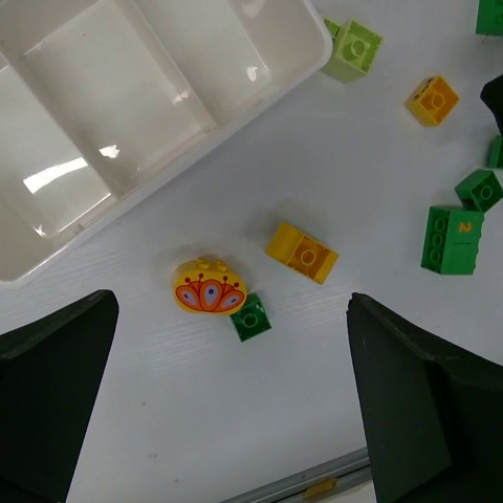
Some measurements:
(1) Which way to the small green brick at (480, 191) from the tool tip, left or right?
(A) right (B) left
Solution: A
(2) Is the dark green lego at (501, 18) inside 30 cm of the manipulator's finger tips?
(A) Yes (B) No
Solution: B
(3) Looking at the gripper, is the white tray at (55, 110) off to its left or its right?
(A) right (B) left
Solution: B
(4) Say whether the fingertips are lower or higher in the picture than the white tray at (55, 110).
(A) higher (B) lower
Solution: B
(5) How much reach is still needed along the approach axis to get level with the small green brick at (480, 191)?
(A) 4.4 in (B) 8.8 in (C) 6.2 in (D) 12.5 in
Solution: B
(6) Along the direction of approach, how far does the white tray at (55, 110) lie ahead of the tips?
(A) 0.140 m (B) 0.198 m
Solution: B
